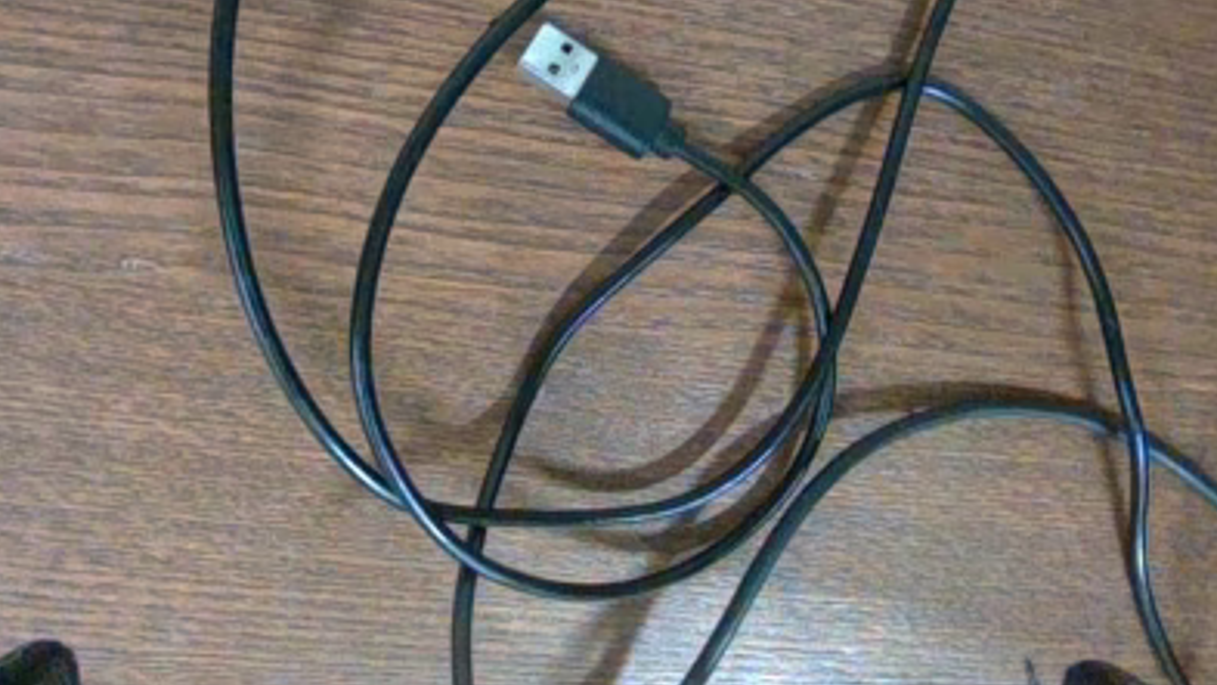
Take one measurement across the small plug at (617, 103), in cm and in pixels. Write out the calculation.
Physical span ≈ 3.5 cm
Opposite edges: (531, 46), (678, 144)
Span in pixels = √((678 - 531)² + (144 - 46)²) = 177 px
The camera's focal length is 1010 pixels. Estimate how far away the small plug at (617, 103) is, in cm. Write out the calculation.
Depth = focal length × physical span / span in pixels = 1010 × 3.5 / 177 = 20.0 cm
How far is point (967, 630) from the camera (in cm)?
22.6
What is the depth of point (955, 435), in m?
0.222
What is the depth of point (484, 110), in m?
0.200
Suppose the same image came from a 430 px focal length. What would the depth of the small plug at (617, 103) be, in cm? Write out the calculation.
Depth = focal length × physical span / span in pixels = 430 × 3.5 / 177 = 8.5 cm
